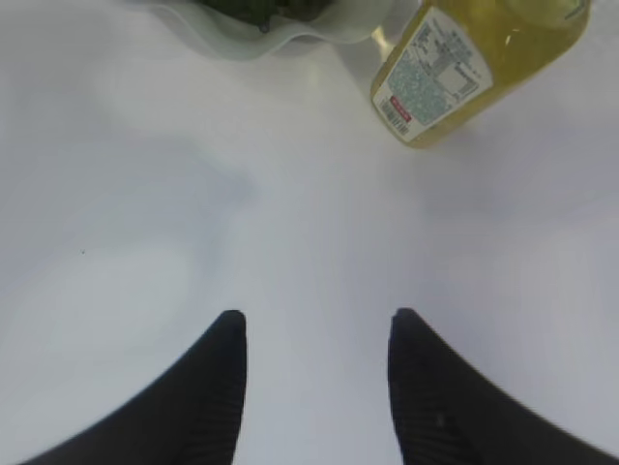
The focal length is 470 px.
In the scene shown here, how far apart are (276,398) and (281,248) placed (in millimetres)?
94

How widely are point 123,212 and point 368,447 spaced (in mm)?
214

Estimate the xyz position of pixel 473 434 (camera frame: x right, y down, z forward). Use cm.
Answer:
(2.3, 3.1, 6.8)

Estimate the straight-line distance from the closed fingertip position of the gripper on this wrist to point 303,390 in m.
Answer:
0.198

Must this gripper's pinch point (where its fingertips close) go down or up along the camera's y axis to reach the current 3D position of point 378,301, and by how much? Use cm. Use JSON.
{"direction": "down", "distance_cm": 2.4}

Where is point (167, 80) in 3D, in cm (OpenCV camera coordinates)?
(-9.2, -8.8, 31.1)

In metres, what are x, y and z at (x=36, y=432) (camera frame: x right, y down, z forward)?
(-0.161, 0.127, 0.283)

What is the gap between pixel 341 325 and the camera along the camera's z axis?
309mm

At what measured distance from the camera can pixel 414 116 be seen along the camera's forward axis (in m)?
0.280

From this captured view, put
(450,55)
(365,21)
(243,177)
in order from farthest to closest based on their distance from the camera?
(243,177)
(365,21)
(450,55)

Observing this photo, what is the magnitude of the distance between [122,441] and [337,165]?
264 millimetres

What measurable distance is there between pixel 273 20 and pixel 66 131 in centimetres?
14.6

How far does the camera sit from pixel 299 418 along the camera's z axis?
11.81 inches

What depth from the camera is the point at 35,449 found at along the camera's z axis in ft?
0.925

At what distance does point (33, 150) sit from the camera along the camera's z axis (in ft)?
0.979

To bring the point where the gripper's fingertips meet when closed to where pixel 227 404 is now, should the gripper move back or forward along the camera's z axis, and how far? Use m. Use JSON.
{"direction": "back", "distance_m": 0.022}

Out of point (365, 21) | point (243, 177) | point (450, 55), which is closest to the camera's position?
point (450, 55)

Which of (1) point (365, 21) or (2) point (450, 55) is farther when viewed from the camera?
(1) point (365, 21)

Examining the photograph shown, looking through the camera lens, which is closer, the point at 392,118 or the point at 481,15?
the point at 481,15

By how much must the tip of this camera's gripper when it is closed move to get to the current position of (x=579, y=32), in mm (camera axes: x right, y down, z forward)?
(107, -106, 73)

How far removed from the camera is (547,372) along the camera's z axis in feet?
1.050

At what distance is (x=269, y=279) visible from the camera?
0.306 metres

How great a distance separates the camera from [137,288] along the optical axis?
29.8cm

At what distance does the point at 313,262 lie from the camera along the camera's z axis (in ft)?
1.019

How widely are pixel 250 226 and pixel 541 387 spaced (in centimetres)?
22.0

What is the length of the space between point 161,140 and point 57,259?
0.096 m

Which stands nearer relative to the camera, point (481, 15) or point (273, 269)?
point (481, 15)
